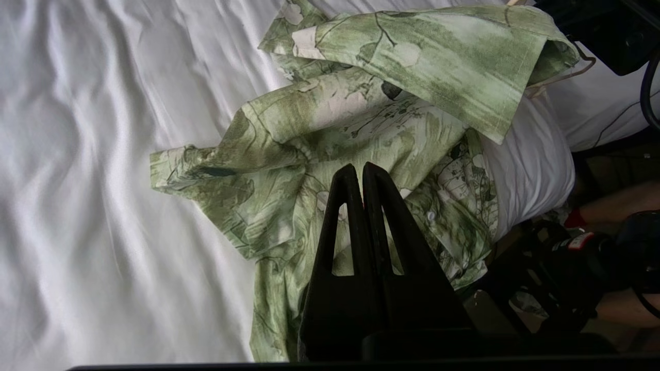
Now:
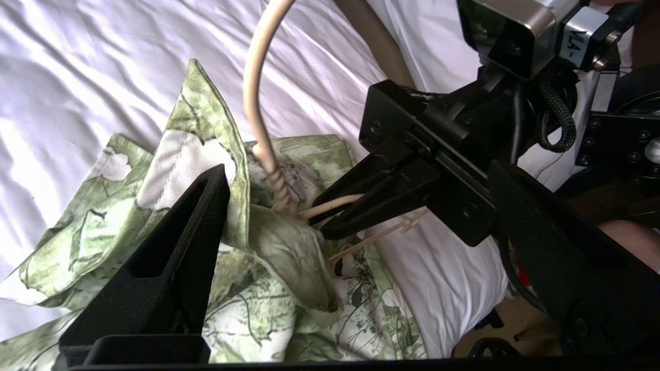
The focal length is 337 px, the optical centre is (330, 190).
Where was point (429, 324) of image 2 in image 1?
[504, 193]
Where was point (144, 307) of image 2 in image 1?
on the gripper
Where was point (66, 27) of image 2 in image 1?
out of view
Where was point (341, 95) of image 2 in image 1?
out of view
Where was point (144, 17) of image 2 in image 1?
out of view
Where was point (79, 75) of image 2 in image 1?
out of view
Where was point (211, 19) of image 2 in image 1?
out of view
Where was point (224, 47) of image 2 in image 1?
out of view
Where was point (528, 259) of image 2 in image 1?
on the gripper
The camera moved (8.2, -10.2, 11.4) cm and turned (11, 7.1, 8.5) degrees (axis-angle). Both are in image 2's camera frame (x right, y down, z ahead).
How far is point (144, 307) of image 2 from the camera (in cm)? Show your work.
In image 1: it moves with the camera, so can't triangulate
Estimated depth ≈ 7.9 cm
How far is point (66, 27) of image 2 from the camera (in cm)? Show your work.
In image 1: out of view, so can't triangulate
Estimated depth ≈ 36.1 cm
